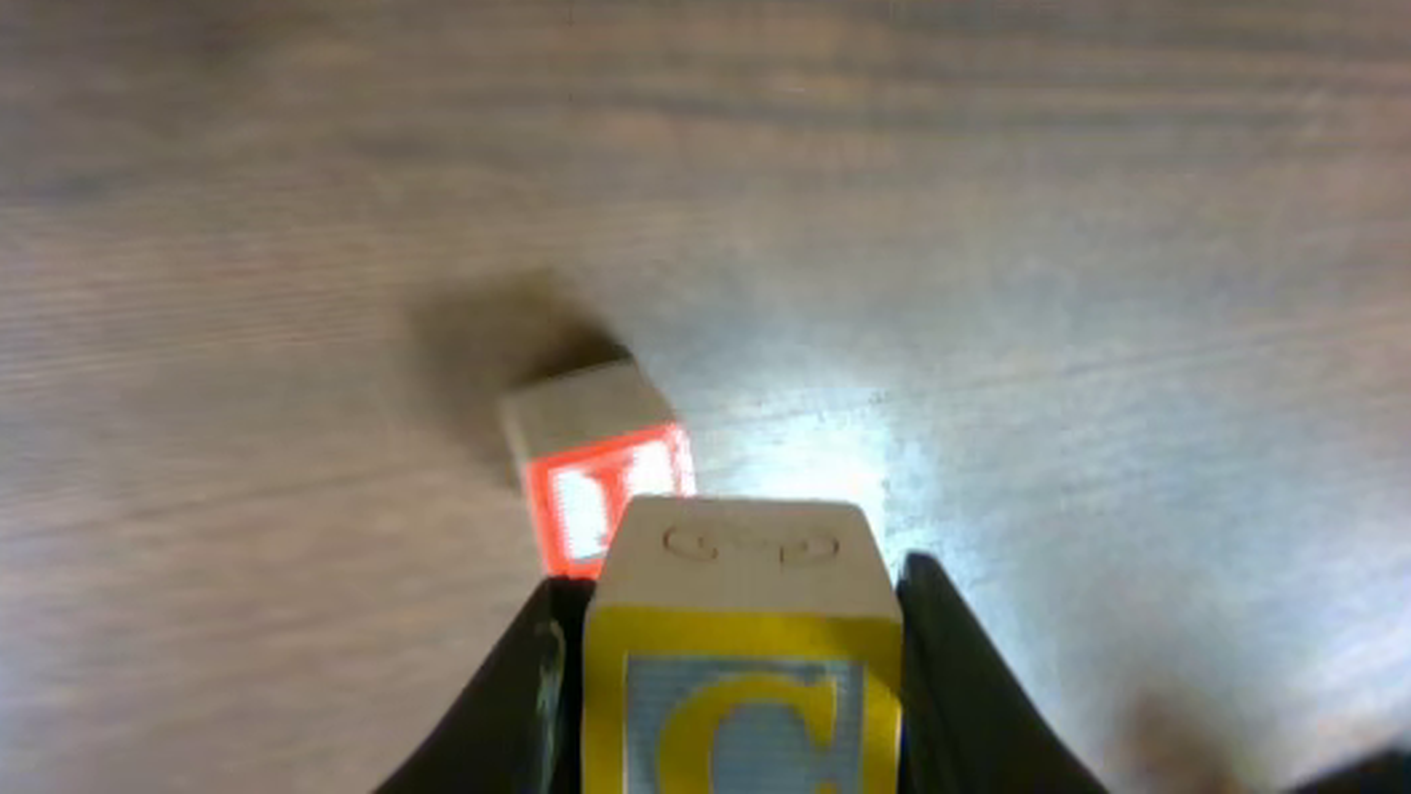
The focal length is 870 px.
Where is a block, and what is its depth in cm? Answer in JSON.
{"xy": [746, 616], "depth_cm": 7.5}
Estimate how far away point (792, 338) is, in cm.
19.9
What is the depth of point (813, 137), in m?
0.183
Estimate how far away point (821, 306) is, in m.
0.199
